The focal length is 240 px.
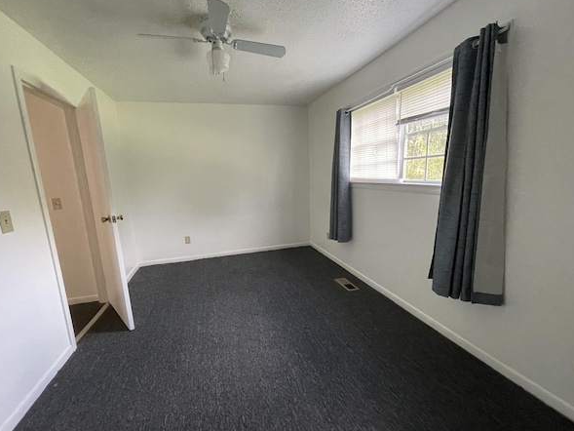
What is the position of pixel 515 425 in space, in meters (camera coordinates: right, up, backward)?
(1.12, -1.03, -1.18)

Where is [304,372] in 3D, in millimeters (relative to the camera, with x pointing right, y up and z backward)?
(113, -1013, -1542)

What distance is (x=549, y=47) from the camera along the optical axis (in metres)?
1.20

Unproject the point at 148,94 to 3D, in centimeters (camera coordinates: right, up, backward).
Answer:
(-169, 148, -296)

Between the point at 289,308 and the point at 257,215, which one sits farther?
the point at 257,215

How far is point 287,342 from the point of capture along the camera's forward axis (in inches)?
71.6

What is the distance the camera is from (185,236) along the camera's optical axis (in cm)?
361

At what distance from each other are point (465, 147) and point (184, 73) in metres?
2.51

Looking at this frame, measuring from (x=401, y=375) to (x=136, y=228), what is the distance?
3.52 meters

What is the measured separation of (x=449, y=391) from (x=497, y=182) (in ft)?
4.01

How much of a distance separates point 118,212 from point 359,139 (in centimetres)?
294

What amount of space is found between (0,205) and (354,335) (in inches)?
92.9

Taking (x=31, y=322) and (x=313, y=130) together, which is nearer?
(x=31, y=322)

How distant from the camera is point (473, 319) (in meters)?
1.63

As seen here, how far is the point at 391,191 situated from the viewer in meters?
2.26

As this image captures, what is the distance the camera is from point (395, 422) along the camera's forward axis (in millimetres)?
1213

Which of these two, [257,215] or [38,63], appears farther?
[257,215]

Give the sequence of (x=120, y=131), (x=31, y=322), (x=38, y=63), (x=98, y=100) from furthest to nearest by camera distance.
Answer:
(x=120, y=131) > (x=98, y=100) > (x=38, y=63) > (x=31, y=322)

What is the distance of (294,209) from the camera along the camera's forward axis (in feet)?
13.3

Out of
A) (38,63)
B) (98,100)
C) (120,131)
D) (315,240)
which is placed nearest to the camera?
(38,63)

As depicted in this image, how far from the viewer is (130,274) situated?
305 centimetres

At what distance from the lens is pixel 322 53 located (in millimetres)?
2143

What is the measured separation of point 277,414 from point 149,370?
36.2 inches
